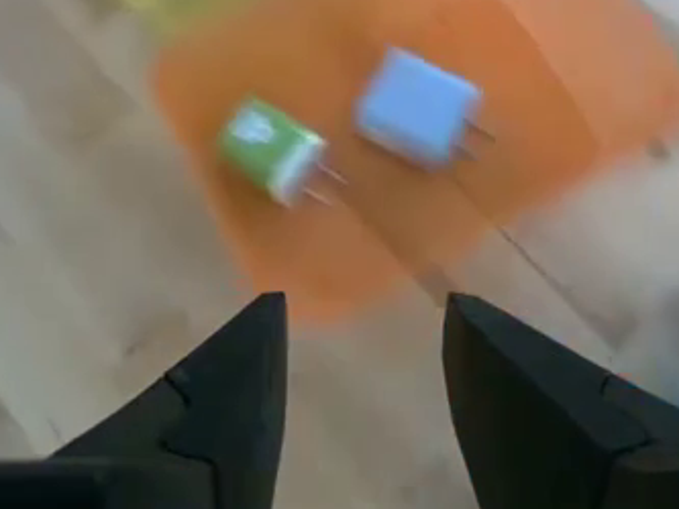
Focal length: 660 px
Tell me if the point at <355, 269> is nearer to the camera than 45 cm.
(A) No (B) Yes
B

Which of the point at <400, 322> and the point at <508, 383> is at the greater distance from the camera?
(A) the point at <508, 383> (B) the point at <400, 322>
B

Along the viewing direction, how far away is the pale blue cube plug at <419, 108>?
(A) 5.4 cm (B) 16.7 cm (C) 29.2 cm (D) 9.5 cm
C

